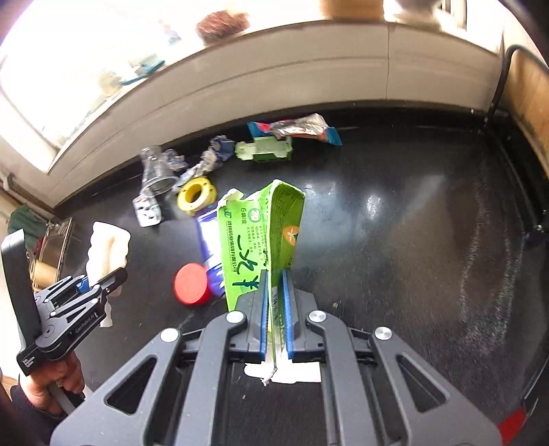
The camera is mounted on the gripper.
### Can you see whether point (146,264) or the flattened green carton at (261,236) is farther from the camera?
My answer is point (146,264).

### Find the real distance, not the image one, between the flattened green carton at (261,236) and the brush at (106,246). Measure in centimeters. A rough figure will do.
That's roughly 18 centimeters.

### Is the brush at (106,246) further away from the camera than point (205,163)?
no

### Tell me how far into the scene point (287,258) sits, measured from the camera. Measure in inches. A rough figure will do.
Depth: 5 inches.

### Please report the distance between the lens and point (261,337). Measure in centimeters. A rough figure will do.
Depth: 7 centimeters.

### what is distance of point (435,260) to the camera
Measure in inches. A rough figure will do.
Depth: 7 inches.

